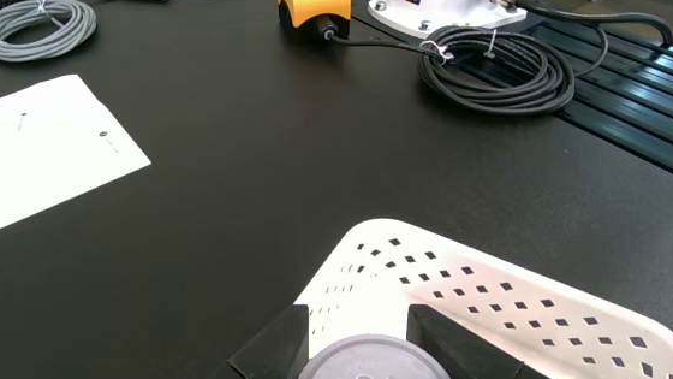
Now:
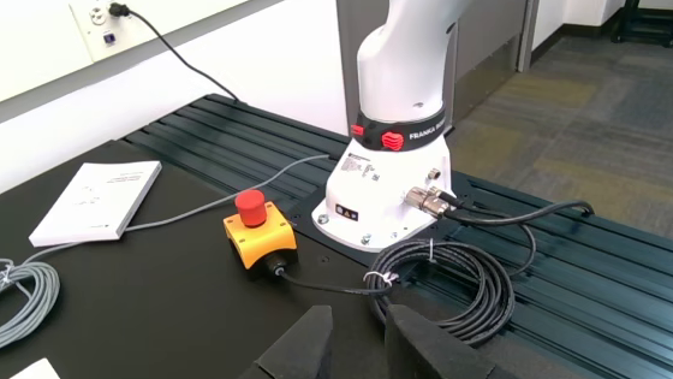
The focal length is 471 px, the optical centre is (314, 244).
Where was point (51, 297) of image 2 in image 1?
[87, 28]
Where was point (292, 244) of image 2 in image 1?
[346, 13]
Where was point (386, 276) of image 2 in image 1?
[441, 49]
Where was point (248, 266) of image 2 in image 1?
[297, 25]
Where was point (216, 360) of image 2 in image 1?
[252, 96]
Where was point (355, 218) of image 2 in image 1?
[416, 1]
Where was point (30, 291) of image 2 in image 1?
[65, 23]
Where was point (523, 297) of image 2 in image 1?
[584, 99]
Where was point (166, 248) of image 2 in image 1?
[210, 13]
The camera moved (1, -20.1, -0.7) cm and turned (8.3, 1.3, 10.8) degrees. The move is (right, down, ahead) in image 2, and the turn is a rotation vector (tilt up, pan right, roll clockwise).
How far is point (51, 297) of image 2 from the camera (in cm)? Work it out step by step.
Match in image 1: (87, 28)
Lens distortion: small
Without the rotation = (87, 28) rotated by (-8.3, -1.3, -10.8) degrees = (56, 148)
Parallax in y = 148 − 297 = -149 px
Pixels from centre = 148 − 244 = -96 px
Depth = (focal length × move down − pixels from centre × move ahead) / parallax = (471 × (-20.1) − (-96) × (-0.7)) / (-149) = (-9467.1 − 67.2) / (-149) = -9534.3 / (-149) = 64.0 cm
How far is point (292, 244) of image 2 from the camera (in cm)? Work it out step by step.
Match in image 1: (346, 13)
Lens distortion: small
Without the rotation = (346, 13) rotated by (-8.3, -1.3, -10.8) degrees = (299, 91)
Parallax in y = 91 − 244 = -153 px
Pixels from centre = 91 − 244 = -153 px
Depth = (focal length × move down − pixels from centre × move ahead) / parallax = (471 × (-20.1) − (-153) × (-0.7)) / (-153) = (-9467.1 − 107.1) / (-153) = -9574.2 / (-153) = 62.6 cm
